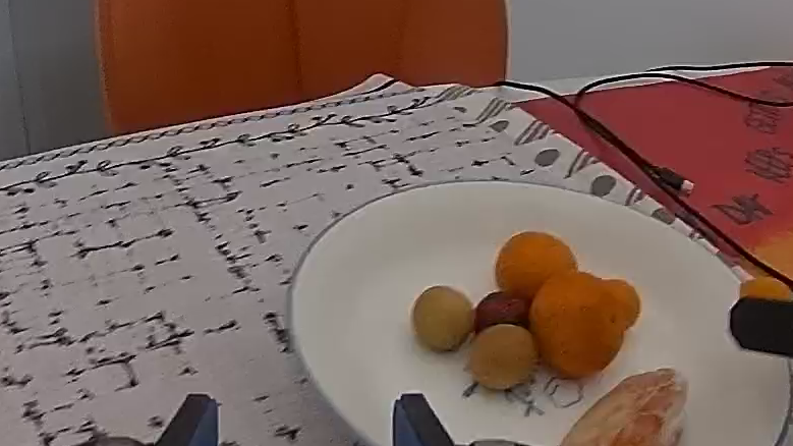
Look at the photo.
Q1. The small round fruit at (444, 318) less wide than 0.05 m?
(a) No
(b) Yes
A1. b

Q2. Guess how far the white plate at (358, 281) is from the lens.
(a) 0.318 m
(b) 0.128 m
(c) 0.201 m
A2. a

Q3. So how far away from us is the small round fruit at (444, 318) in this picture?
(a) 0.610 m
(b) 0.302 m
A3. b

